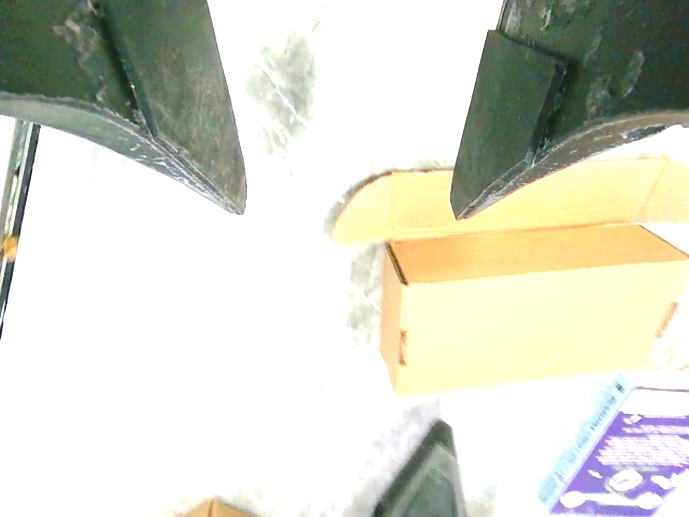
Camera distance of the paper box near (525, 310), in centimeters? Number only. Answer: 25.2
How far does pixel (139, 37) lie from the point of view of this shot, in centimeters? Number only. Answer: 7.5
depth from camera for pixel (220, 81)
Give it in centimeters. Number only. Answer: 11.8
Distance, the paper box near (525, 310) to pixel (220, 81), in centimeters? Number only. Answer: 21.3
